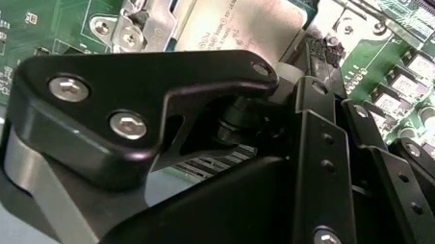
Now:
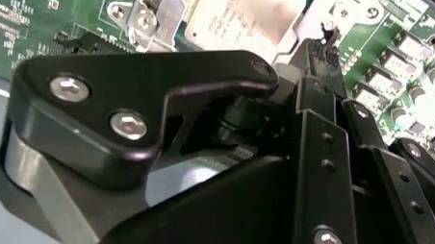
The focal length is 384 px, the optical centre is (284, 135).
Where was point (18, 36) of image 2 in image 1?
out of view
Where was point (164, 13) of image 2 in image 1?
[151, 30]
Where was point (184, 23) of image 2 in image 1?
[173, 40]
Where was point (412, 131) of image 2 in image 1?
hidden
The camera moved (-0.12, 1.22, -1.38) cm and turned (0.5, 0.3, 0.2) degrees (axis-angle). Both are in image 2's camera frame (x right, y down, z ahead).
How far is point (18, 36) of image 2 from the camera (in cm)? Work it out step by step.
Same point in image 1: out of view, so can't triangulate
Estimated depth ~ 17.4 cm
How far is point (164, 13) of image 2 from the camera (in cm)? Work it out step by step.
Same point in image 1: (151, 30)
Lens distortion: small
Without the rotation = (151, 30) rotated by (-0.5, -0.3, -0.2) degrees = (149, 34)
Parallax in y = 34 - 13 = 21 px
Pixels from centre = 34 - 135 = -101 px
Depth = (focal length * move down - pixels from centre * move ahead) / parallax = (384 * 1.22 - (-101) * (-1.38)) / 21 = (468.48 - 139.38) / 21 = 329.1 / 21 = 15.7 cm
